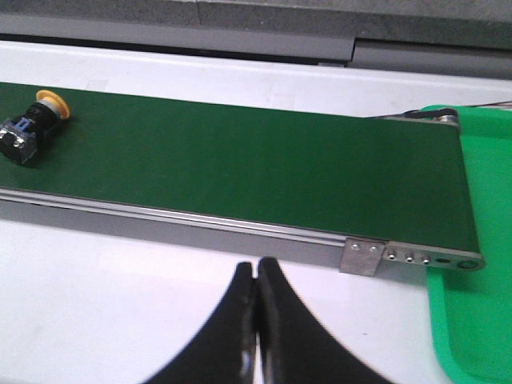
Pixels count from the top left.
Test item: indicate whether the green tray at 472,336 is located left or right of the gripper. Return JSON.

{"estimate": "right"}

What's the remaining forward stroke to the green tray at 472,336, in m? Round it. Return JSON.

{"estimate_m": 0.17}

